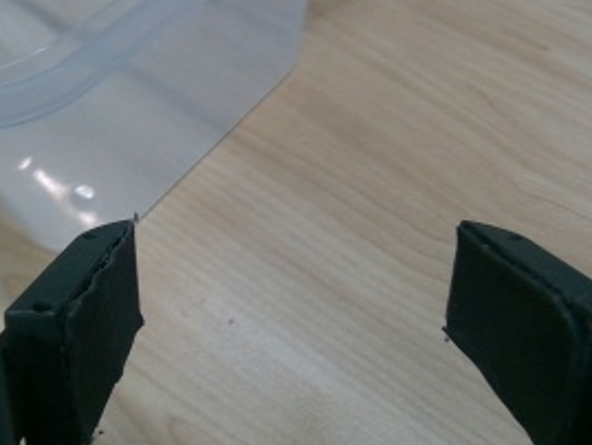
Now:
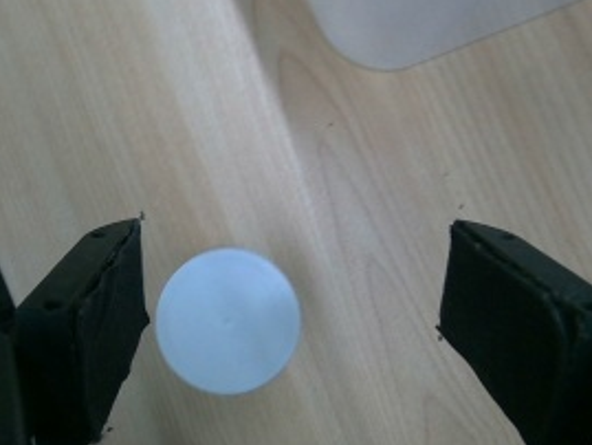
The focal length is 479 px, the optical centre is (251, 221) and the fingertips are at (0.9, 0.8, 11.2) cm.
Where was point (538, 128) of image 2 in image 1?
[260, 224]
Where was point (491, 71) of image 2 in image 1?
[198, 202]
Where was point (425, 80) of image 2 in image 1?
[144, 235]
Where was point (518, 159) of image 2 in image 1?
[258, 256]
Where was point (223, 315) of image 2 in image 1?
out of view
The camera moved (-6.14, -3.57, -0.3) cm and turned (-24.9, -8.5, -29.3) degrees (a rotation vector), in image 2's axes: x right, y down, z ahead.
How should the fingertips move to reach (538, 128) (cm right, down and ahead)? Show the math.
In image 1: (260, 224)
Lens distortion: small
With the camera's turn undone = (260, 224) rotated by (24.9, 8.5, 29.3) degrees = (388, 35)
Shift in x = 388 − 538 = -150 px
Pixels from centre = 388 − 251 = 137 px
Depth = (focal length × move right − pixels from centre × move ahead) ÷ shift = (479 × (-6.14) − 137 × (-0.3)) ÷ (-150) = (-2941.06 − (-41.1)) ÷ (-150) = -2899.96 ÷ (-150) = 19.3 cm
Right of the camera = (x − centre x) × depth ÷ focal length = (538 − 251) × 19.3 ÷ 479 = 11.6 cm
Down from the camera = (y − centre y) × depth ÷ focal length = (128 − 221) × 19.3 ÷ 479 = -3.7 cm
From the fingertips = (right, down, depth) − fingertips = (11.6, -3.7, 19.3) − (0.9, 0.8, 11.2) = (10.7, -4.5, 8.1) cm
If I closed now, would that point be between the fingertips? no
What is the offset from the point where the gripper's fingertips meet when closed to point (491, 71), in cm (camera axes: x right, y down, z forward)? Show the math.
In image 1: (198, 202)
Lens distortion: small
With the camera's turn undone = (198, 202) rotated by (24.9, 8.5, 29.3) degrees = (341, -23)
Shift in x = 341 − 491 = -150 px
Pixels from centre = 341 − 251 = 90 px
Depth = (focal length × move right − pixels from centre × move ahead) ÷ shift = (479 × (-6.14) − 90 × (-0.3)) ÷ (-150) = (-2941.06 − (-27)) ÷ (-150) = -2914.06 ÷ (-150) = 19.4 cm
Right of the camera = (x − centre x) × depth ÷ focal length = (491 − 251) × 19.4 ÷ 479 = 9.7 cm
Down from the camera = (y − centre y) × depth ÷ focal length = (71 − 221) × 19.4 ÷ 479 = -6.1 cm
From the fingertips = (right, down, depth) − fingertips = (9.7, -6.1, 19.4) − (0.9, 0.8, 11.2) = (8.8, -6.9, 8.2) cm
If I closed now, would that point be between the fingertips? no
